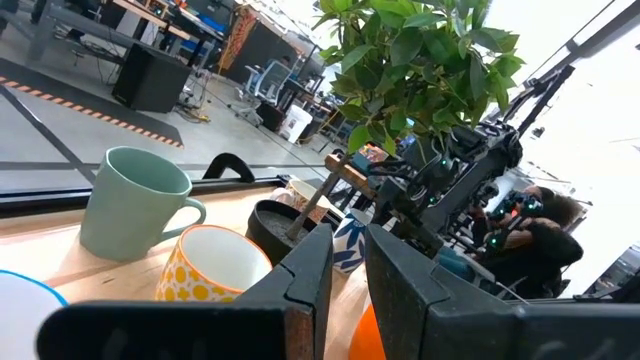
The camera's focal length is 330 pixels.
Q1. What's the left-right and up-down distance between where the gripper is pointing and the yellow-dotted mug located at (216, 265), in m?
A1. 0.107 left; 0.116 down

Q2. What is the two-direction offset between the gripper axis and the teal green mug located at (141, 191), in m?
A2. 0.184 left; 0.058 down

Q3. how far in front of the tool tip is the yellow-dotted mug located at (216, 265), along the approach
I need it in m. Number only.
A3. 0.154

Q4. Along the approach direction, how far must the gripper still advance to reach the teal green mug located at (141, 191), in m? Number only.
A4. 0.190

